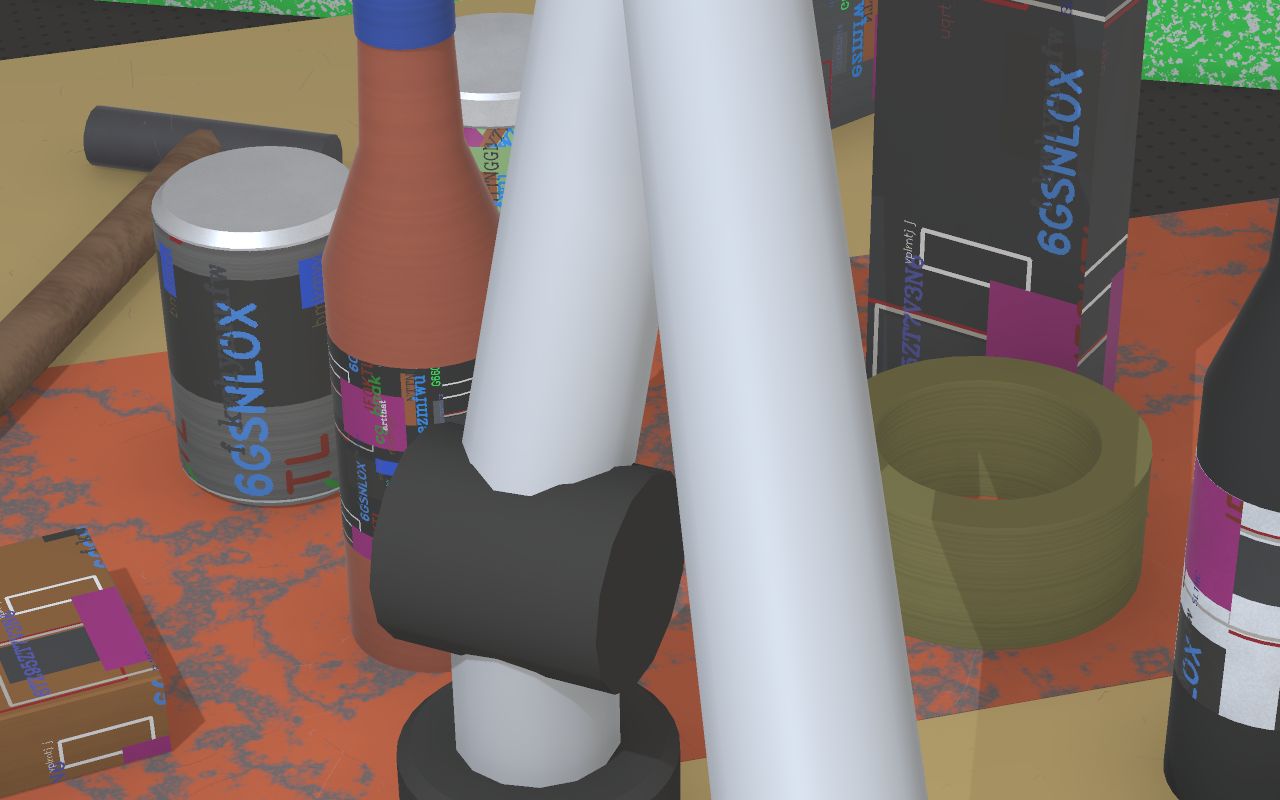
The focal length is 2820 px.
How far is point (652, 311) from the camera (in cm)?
78.4
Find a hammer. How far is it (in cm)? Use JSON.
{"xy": [121, 228], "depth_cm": 113.7}
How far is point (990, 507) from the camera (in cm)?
91.2
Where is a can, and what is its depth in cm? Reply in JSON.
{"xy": [250, 320], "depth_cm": 96.2}
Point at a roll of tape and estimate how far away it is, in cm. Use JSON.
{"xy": [1009, 545], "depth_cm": 90.5}
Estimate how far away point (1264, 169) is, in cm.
326.3
